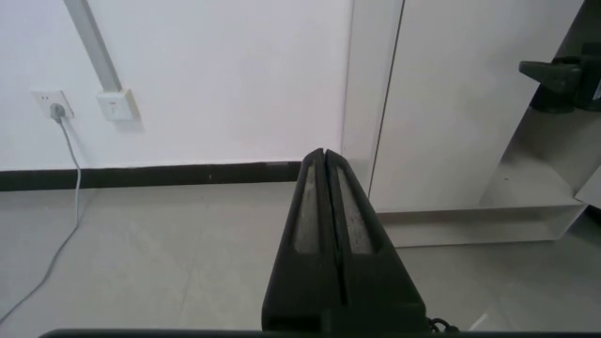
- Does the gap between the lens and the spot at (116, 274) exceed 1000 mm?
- no
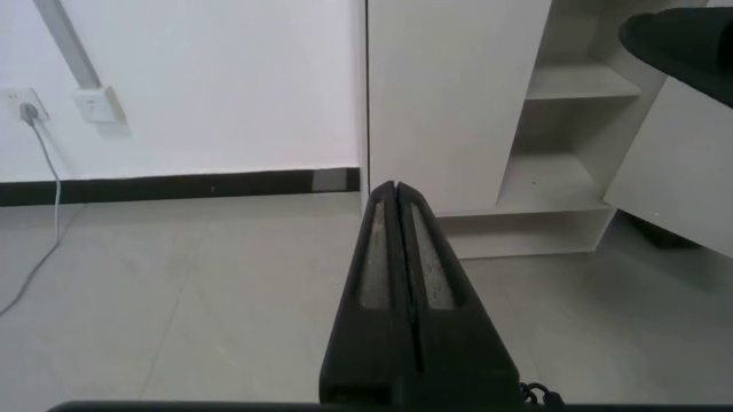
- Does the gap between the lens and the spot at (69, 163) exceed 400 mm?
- yes
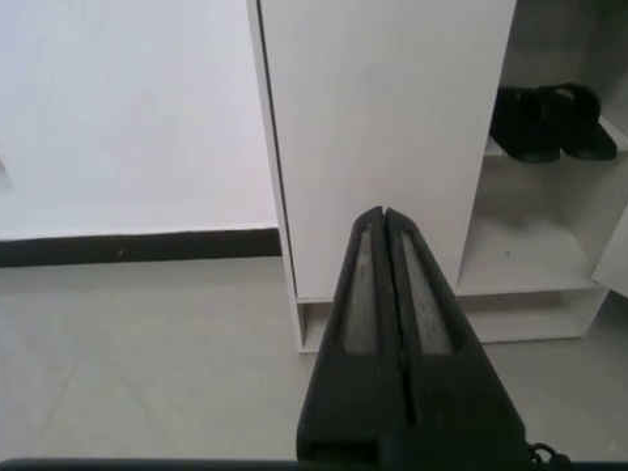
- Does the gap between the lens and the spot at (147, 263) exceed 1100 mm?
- no
